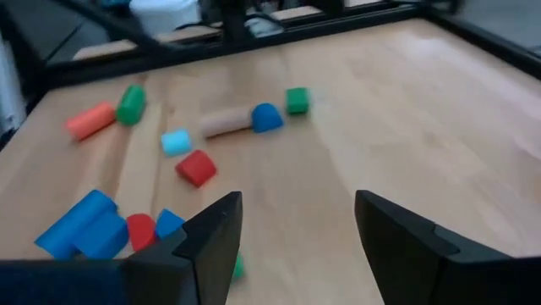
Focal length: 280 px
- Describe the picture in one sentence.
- Red, blue, green and plain wood-coloured blocks lie mostly on the left side of a light wooden table, with two black gripper fingers in the foreground.
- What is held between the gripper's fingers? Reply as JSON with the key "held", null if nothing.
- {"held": null}
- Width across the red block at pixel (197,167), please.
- 1.3 inches
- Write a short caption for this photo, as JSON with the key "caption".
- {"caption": "Colourful toy blocks scattered on a wooden tabletop in front of an open black gripper"}
